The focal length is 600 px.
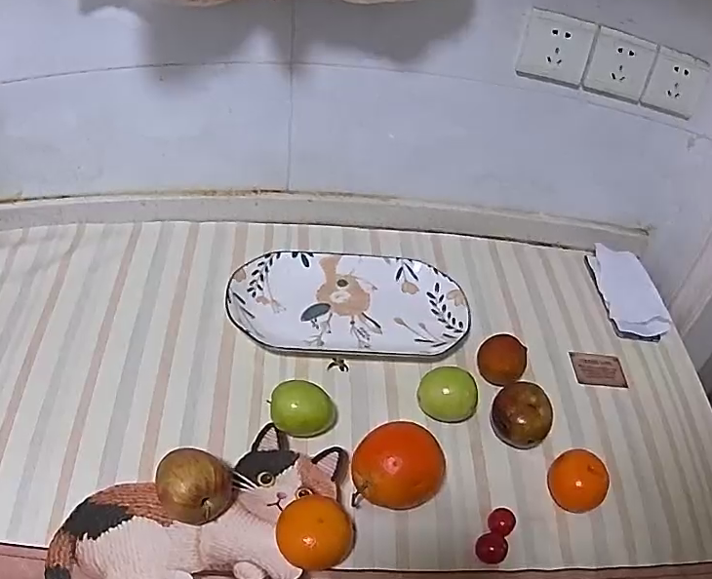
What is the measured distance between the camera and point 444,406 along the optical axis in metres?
0.567

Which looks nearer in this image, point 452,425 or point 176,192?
point 452,425

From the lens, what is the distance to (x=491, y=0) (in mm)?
599

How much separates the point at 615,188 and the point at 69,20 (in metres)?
0.711

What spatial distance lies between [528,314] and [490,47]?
32.0 cm

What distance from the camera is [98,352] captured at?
592 millimetres

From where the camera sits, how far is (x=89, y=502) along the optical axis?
1.526ft

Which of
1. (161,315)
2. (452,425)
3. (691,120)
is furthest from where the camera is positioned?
(691,120)

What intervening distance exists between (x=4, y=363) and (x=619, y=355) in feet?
2.361

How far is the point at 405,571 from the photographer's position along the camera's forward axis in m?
0.463

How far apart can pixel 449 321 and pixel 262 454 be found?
0.860 feet

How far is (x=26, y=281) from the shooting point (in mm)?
660

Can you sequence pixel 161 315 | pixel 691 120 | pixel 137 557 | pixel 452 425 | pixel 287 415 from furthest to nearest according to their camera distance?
1. pixel 691 120
2. pixel 161 315
3. pixel 452 425
4. pixel 287 415
5. pixel 137 557

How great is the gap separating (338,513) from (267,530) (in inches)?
2.71

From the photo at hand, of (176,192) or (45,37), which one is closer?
(45,37)

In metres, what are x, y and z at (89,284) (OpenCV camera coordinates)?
(-0.314, -0.015, 0.665)

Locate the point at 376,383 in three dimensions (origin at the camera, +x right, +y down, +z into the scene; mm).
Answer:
(22, 95, 606)

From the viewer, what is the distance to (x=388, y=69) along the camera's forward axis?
65.8 centimetres

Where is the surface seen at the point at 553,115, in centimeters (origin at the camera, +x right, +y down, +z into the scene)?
(24.9, -22.5, 70.4)

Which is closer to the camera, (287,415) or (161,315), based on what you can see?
(287,415)

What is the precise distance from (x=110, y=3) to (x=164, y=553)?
0.561 metres

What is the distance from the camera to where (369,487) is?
0.479 metres

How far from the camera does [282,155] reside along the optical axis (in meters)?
0.730
